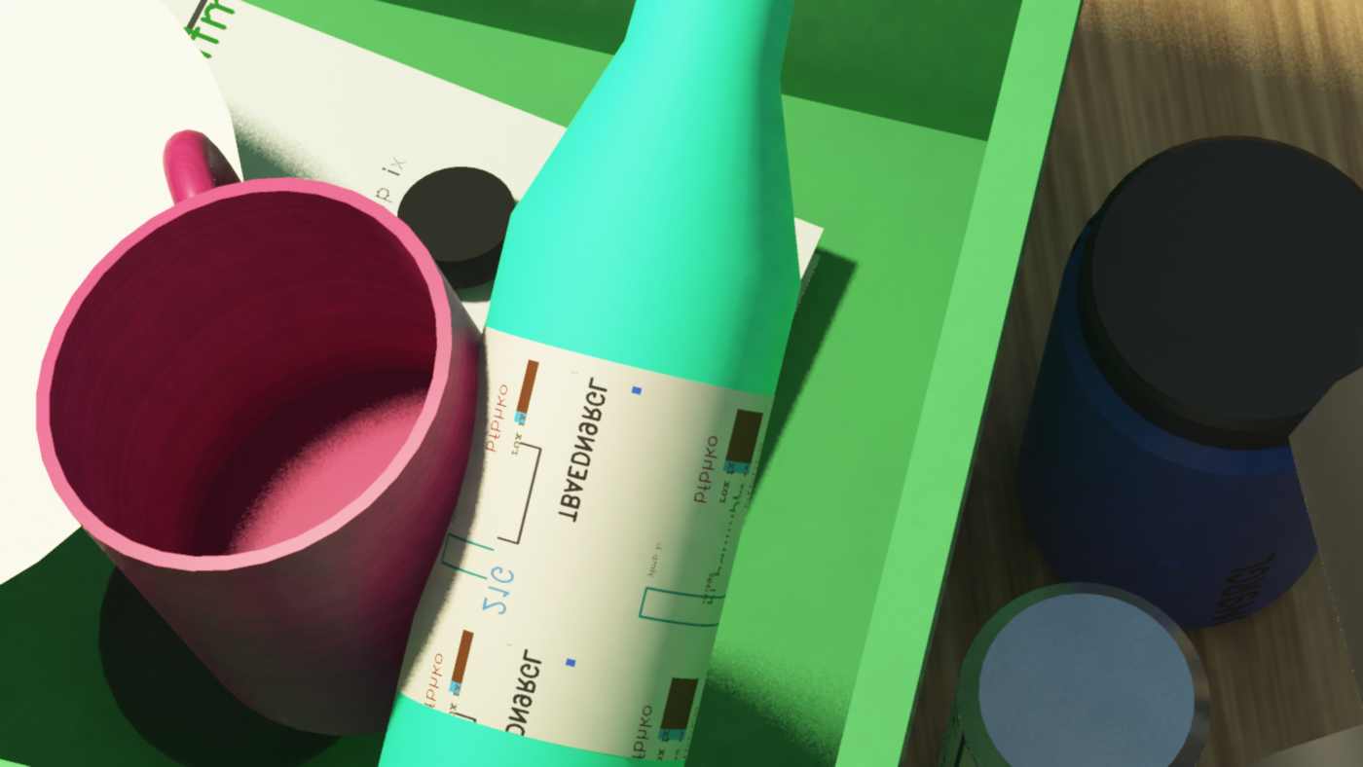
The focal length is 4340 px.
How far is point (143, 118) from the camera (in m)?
0.972
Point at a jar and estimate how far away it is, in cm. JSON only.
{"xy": [1194, 376], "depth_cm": 93.9}
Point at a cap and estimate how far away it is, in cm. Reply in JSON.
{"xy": [460, 222], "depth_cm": 105.0}
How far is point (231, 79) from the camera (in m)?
1.081
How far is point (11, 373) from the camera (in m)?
0.951
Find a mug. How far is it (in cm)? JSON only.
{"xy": [268, 430], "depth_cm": 94.4}
